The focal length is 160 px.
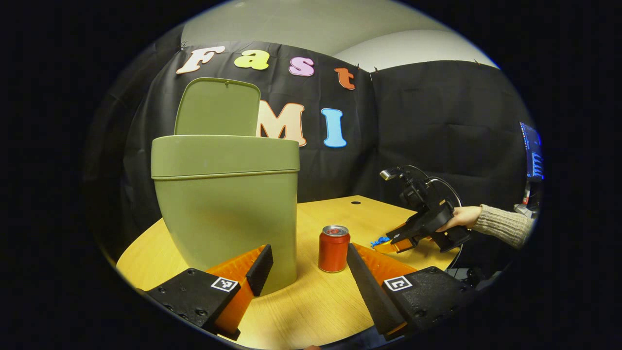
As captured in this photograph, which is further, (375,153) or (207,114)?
(375,153)

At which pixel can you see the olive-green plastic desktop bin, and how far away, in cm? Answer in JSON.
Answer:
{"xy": [226, 204], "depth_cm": 13.9}

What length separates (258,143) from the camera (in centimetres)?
15.1

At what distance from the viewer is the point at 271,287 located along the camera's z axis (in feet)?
0.658

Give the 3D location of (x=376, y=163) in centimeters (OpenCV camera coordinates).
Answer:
(48.0, -11.5, 104.0)

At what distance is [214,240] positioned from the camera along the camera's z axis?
0.440 ft

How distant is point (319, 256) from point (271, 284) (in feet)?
0.401

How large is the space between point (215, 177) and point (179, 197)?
0.045 meters

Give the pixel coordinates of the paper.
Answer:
[379,241]

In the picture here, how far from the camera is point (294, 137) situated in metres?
0.782

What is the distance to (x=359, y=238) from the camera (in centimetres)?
42.2

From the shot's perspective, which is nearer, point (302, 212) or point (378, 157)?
point (302, 212)

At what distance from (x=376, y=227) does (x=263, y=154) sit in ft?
1.627

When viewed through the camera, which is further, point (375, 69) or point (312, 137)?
point (375, 69)

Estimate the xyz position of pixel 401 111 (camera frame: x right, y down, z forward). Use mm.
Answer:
(639, -525, 857)

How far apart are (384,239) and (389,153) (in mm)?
775

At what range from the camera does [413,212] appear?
60.3cm

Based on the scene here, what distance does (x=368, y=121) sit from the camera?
0.979 m

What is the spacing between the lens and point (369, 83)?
1000 millimetres
